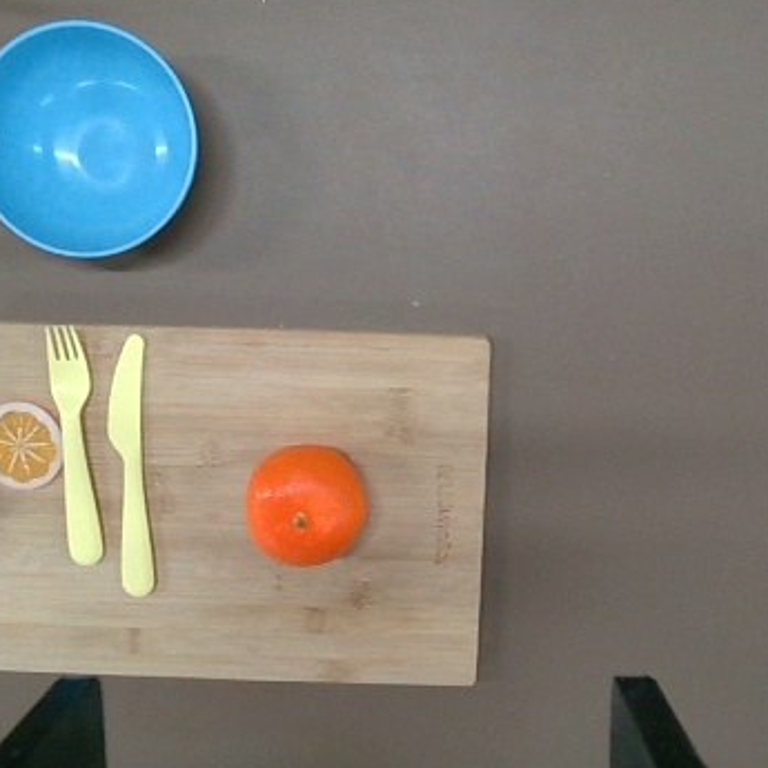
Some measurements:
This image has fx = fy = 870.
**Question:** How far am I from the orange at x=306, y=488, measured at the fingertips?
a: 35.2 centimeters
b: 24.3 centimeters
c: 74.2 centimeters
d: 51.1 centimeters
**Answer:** a

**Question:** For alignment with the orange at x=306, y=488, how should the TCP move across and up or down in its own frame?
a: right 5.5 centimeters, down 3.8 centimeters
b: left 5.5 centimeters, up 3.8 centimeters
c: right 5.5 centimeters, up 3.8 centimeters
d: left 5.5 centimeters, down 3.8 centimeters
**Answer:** d

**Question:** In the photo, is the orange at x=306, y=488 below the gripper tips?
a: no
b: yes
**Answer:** a

